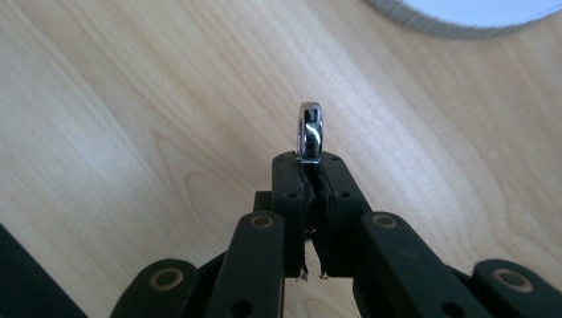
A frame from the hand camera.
Of point x=134, y=240 and point x=255, y=215, which has the smaller depth? Answer: point x=255, y=215
What is the distance between the camera and point x=27, y=49? (Unit: cm) Number only. Answer: 15.8
Depth reading at point x=534, y=62? (Unit: cm) Number only. Answer: 16.4
I want to know how far point x=243, y=72 is from point x=134, y=240. (Unit: cm) Number only. Answer: 11.4
Give me the depth of point x=243, y=72. (Unit: cm) Number only. Answer: 16.0
